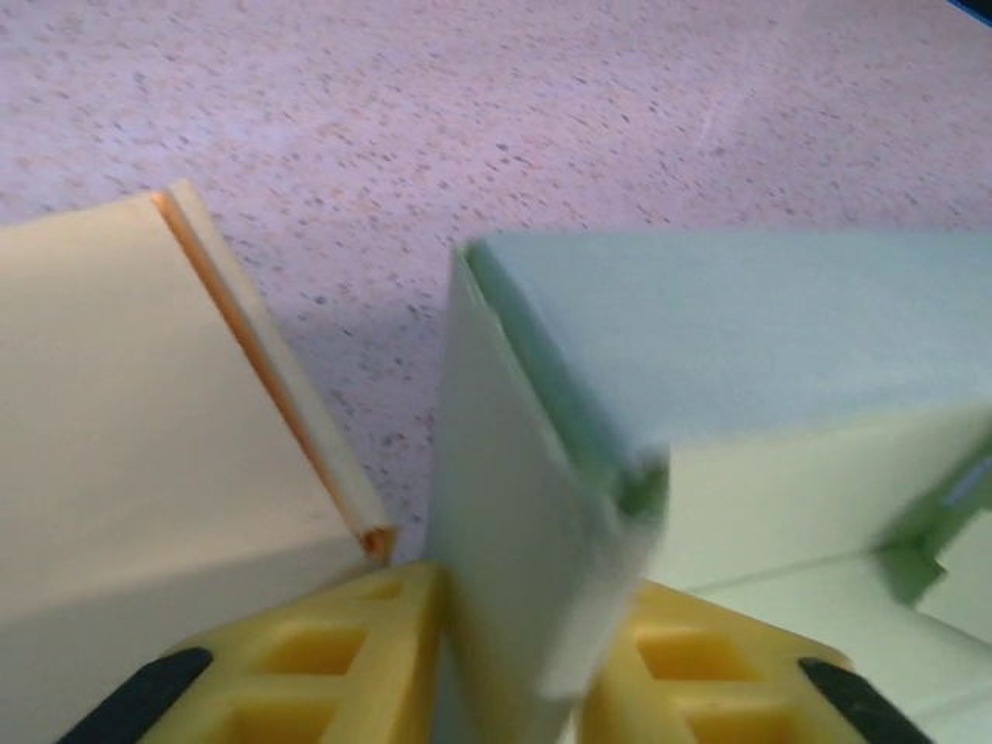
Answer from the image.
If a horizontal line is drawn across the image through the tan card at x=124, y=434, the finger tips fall below it.
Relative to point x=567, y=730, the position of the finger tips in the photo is higher.
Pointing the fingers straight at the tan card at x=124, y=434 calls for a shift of 7 centimetres to the left and 2 centimetres up.
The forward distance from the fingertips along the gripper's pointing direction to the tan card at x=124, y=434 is 2 centimetres.
